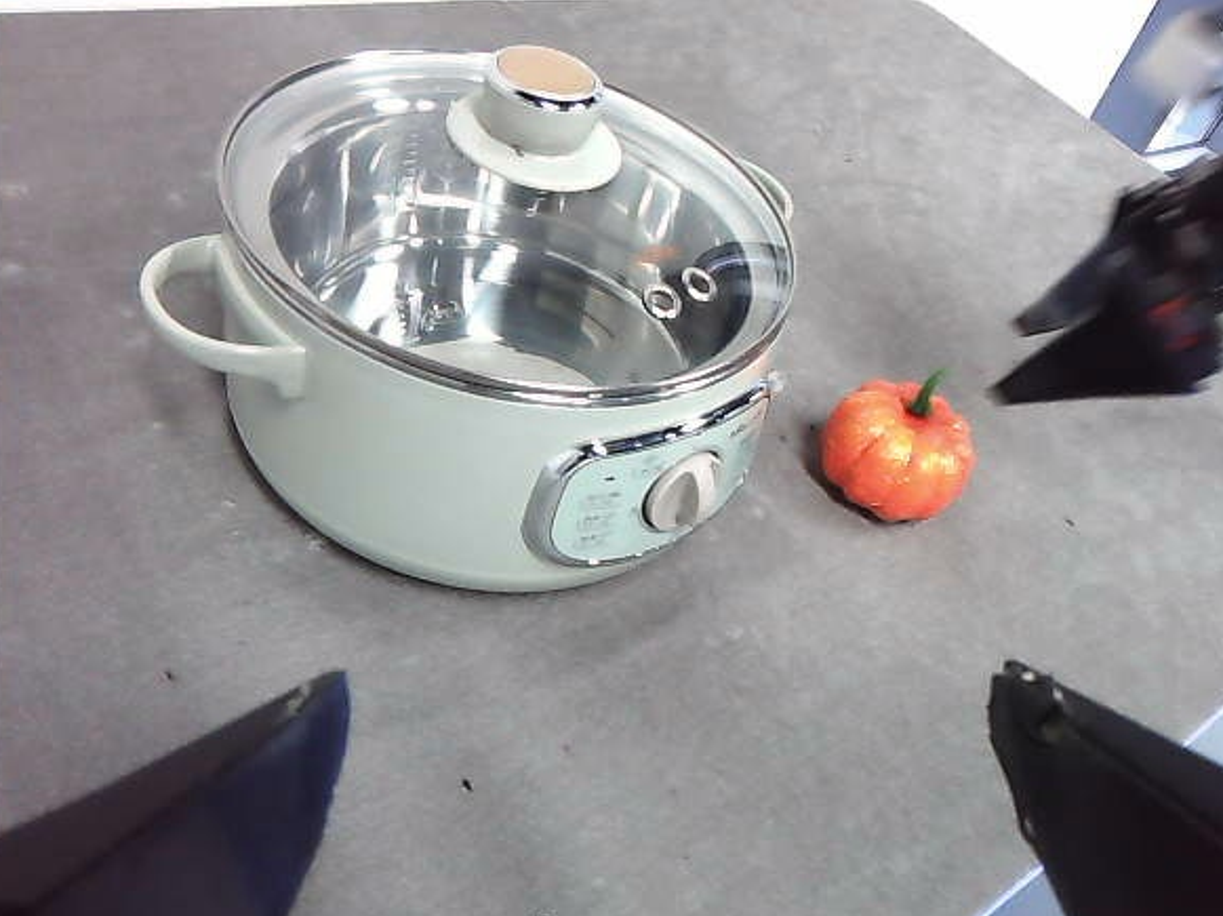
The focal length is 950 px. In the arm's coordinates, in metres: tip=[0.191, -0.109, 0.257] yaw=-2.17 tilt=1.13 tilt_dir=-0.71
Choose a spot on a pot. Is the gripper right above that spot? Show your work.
Pot: pixel (470, 451)
Going straight down, the gripper lands: below the image
Error right in the image ≈ -0.044 m
Error up in the image ≈ 0.182 m
Image right, in the arm's axes = (cos(yaw), sin(yaw)) = (cos(-2.17), sin(-2.17)) = (-0.564, -0.826)
Image up, in the arm's axes = (-sin(yaw), cos(yaw)) = (0.826, -0.564)
Move = error right · image right + error up · image up = -0.044 · (-0.564, -0.826) + 0.182 · (0.826, -0.564) = (0.175, -0.066) m
New position = tip + move = (0.191, -0.109) + (0.175, -0.066) = (0.366, -0.175) m
Length of the move = √(0.175² + (-0.066)²) = 0.187 m
Lined up (within 0.02 m)? 0.187 ≥ 0.02, so no
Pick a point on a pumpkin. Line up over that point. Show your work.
Pumpkin: pixel (897, 451)
Going straight down, the gripper lands: below the image
Error right in the image ≈ 0.167 m
Error up in the image ≈ 0.293 m
Image right, in the arm's axes = (cos(yaw), sin(yaw)) = (cos(-2.17), sin(-2.17)) = (-0.564, -0.826)
Image up, in the arm's axes = (-sin(yaw), cos(yaw)) = (0.826, -0.564)
Move = error right · image right + error up · image up = 0.167 · (-0.564, -0.826) + 0.293 · (0.826, -0.564) = (0.148, -0.303) m
New position = tip + move = (0.191, -0.109) + (0.148, -0.303) = (0.339, -0.412) m
Length of the move = √(0.148² + (-0.303)²) = 0.337 m
Lined up before moving (within 0.02 m)? 0.337 ≥ 0.02, so no
